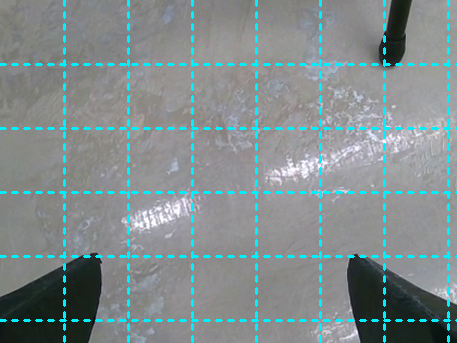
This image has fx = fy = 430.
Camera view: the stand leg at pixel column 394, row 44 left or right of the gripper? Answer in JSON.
{"result": "right"}
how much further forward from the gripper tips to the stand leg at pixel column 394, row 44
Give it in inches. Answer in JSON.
{"result_in": 7.8}
